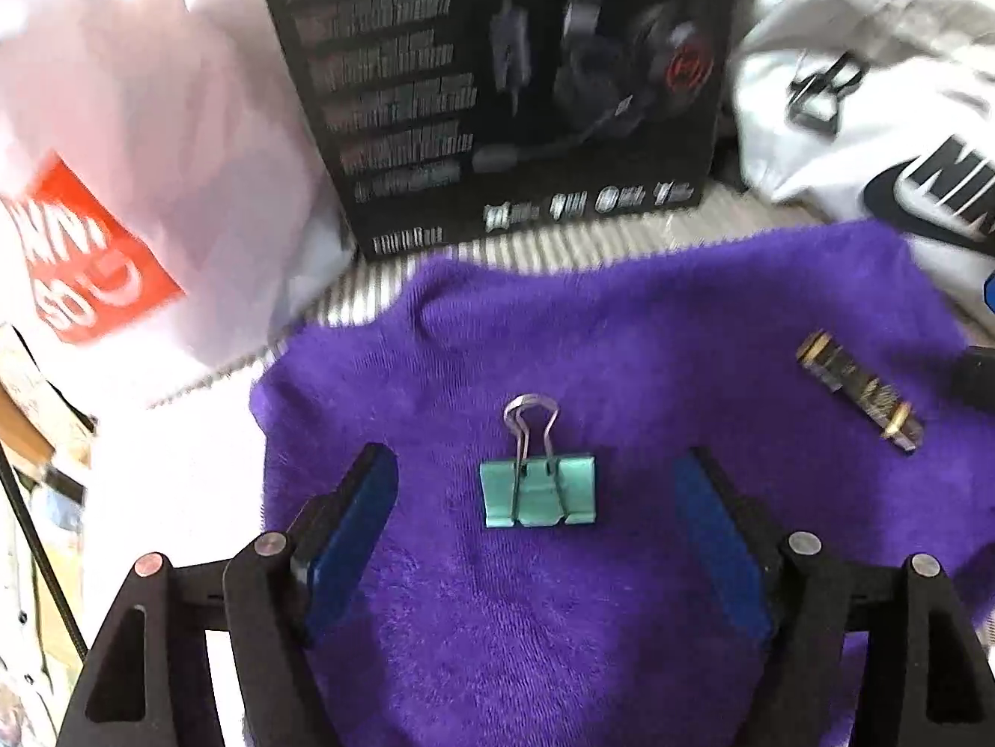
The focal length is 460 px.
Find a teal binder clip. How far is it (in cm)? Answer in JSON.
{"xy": [528, 491], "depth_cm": 16.2}
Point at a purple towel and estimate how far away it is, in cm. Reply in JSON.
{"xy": [562, 654], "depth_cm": 13.8}
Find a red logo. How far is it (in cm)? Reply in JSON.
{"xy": [686, 72], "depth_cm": 19.5}
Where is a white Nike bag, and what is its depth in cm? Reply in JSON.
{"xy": [882, 129], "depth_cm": 17.9}
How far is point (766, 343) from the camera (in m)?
0.205
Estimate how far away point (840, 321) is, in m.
0.208
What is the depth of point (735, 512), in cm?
8.1
